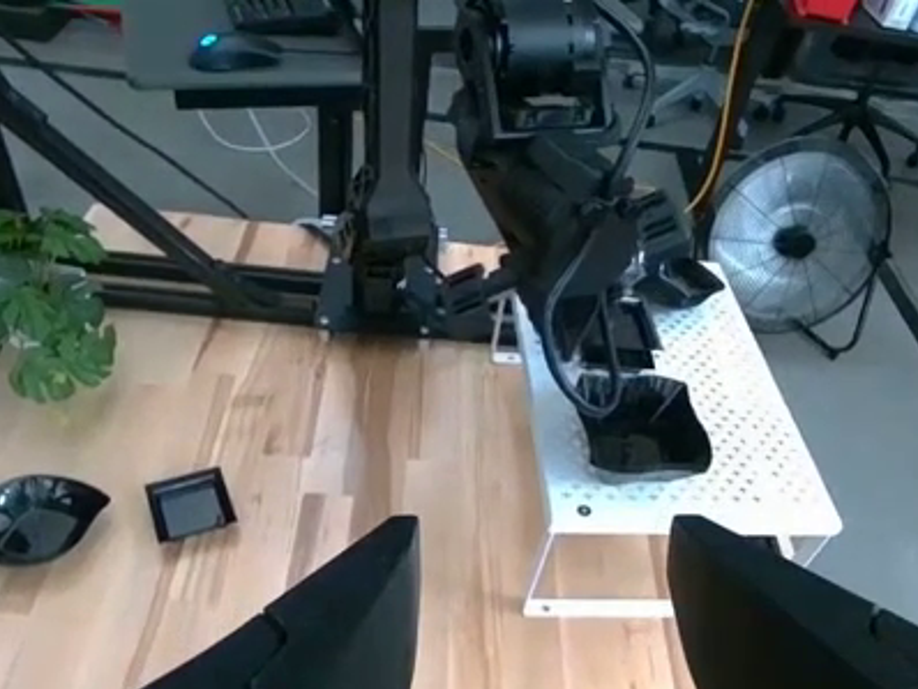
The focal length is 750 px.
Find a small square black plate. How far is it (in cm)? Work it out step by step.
Pixel: (190, 508)
Edge pixels: (153, 515), (226, 495)
Span in the image = sqrt((226 - 153)^2 + (515 - 495)^2) = 76 px
Real span ≈ 6.0 cm
Depth = focal length * real span / span in the image = 750 * 6.0 / 76 = 59.2 cm
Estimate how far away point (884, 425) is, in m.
2.121
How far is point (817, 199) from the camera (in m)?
2.006
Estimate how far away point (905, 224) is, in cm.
294.4
